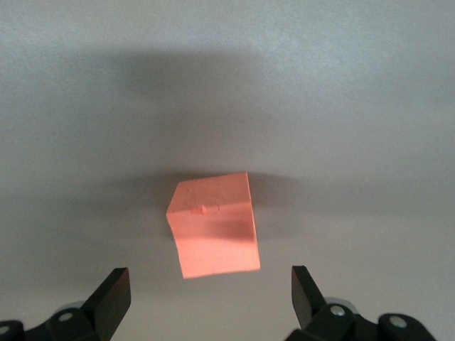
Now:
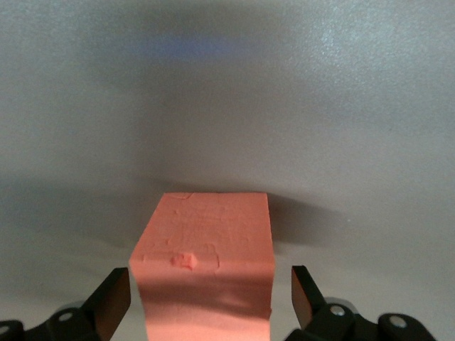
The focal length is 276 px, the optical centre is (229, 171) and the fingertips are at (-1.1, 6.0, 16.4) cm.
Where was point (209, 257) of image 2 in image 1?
[213, 205]
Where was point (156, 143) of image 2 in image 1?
[171, 146]
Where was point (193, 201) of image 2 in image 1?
[199, 182]
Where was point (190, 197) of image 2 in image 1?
[197, 181]
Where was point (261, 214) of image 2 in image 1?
[243, 182]
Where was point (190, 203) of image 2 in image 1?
[197, 184]
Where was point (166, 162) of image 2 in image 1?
[178, 159]
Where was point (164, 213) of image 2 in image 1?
[181, 191]
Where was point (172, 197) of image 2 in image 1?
[185, 182]
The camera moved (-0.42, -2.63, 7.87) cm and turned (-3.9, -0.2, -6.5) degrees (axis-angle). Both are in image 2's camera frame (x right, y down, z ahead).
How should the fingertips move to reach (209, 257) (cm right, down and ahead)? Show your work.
Match in image 1: (213, 205)
Lens distortion: small
With the camera's turn undone = (213, 205) rotated by (3.9, 0.2, 6.5) degrees = (211, 184)
Shift in y = 184 - 257 = -73 px
Pixels from centre = 184 - 171 = 13 px
Depth = (focal length · move down - pixels from centre · move ahead) / shift = (276 · (-2.63) - 13 · 7.87) / (-73) = (-725.88 - 102.31) / (-73) = -828.19 / (-73) = 11.3 cm
Right of the camera = (x - centre x) · depth / focal length = (209 - 229) · 11.3 / 276 = -0.8 cm
Down from the camera = (y - centre y) · depth / focal length = (257 - 171) · 11.3 / 276 = 3.5 cm
From the fingertips = (right, down, depth) - fingertips = (-0.8, 3.5, 11.3) - (-1.1, 6.0, 16.4) = (0.3, -2.5, -5.1) cm
Between the fingers? no
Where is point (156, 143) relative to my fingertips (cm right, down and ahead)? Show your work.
Match in image 1: (171, 146)
Lens distortion: small
With the camera's turn undone = (171, 146) rotated by (3.9, 0.2, 6.5) degrees = (176, 121)
Shift in y = 121 - 143 = -22 px
Pixels from centre = 121 - 171 = -50 px
Depth = (focal length · move down - pixels from centre · move ahead) / shift = (276 · (-2.63) - (-50) · 7.87) / (-22) = (-725.88 - (-393.5)) / (-22) = -332.38 / (-22) = 15.1 cm
Right of the camera = (x - centre x) · depth / focal length = (156 - 229) · 15.1 / 276 = -4.0 cm
Down from the camera = (y - centre y) · depth / focal length = (143 - 171) · 15.1 / 276 = -1.5 cm
From the fingertips = (right, down, depth) - fingertips = (-4.0, -1.5, 15.1) - (-1.1, 6.0, 16.4) = (-2.9, -7.5, -1.3) cm
Between the fingers? no
